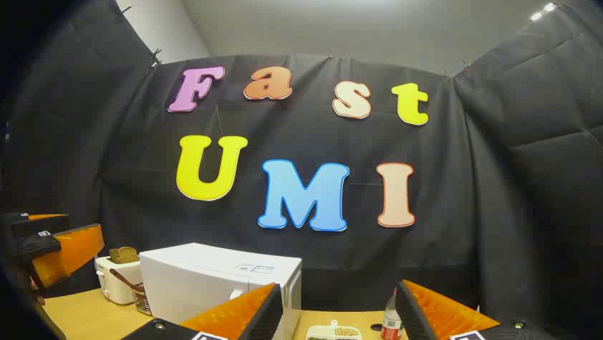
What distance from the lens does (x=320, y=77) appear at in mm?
1125

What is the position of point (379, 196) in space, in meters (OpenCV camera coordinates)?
(0.320, 0.120, 0.892)

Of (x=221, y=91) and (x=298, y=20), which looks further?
(x=298, y=20)

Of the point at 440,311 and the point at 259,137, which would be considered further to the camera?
the point at 259,137

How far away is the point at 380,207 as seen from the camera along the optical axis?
0.876m

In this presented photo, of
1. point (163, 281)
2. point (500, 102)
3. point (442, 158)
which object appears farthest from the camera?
point (442, 158)

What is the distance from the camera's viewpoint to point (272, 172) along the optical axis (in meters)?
0.943

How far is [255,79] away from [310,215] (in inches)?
33.06

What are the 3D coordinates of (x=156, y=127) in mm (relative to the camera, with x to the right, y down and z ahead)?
(-803, -279, 1060)

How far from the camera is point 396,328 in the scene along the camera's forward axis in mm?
428

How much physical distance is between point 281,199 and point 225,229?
0.915 feet

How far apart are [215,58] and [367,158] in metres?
1.153

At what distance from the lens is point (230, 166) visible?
0.967 metres

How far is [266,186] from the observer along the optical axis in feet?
3.073

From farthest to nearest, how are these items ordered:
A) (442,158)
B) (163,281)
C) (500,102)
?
(442,158)
(500,102)
(163,281)

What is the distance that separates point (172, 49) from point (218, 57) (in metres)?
1.407

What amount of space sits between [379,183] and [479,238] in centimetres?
49.9

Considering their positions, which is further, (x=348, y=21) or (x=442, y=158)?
(x=348, y=21)

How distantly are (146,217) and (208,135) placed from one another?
20.99 inches

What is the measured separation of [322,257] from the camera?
2.720ft

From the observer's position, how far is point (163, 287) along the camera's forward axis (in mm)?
403

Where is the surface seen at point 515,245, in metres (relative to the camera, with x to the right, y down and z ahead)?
(0.731, 0.282, 0.489)

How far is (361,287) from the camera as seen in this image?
0.778 m
